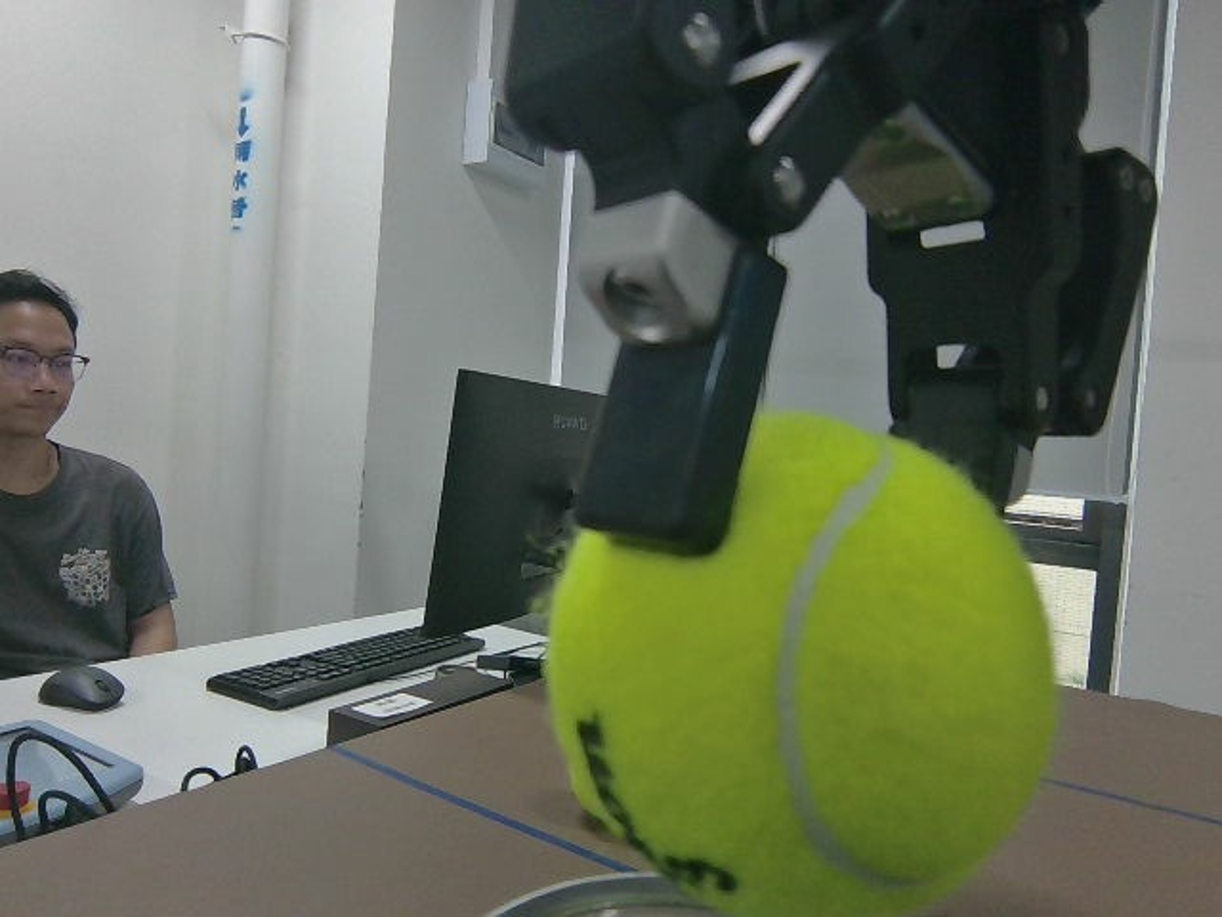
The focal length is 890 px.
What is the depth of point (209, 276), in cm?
246.0
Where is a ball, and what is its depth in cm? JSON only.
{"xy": [804, 711], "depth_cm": 10.9}
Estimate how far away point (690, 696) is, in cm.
11.4
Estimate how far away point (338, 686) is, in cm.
123.7
